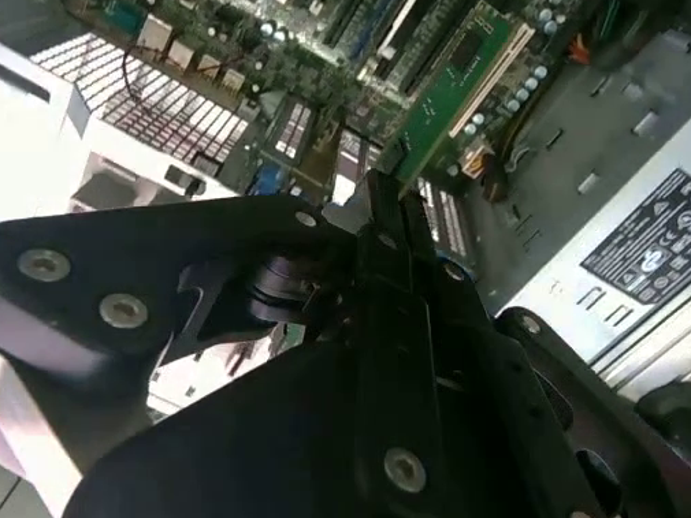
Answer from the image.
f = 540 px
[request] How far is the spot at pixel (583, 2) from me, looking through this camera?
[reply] 330 millimeters.
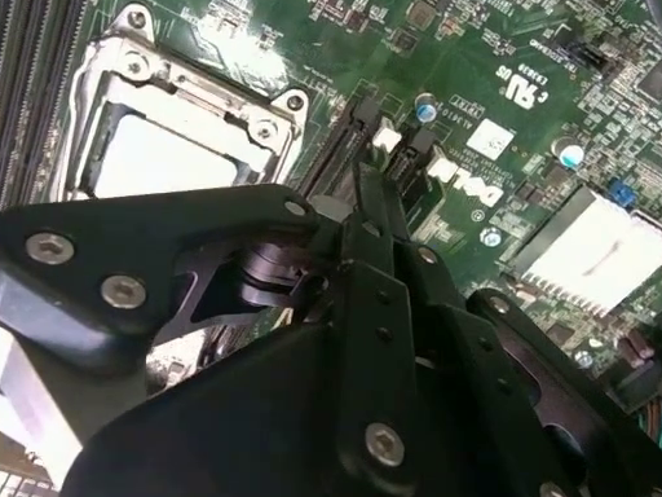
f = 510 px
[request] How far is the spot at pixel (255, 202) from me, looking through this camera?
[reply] 113 millimeters.
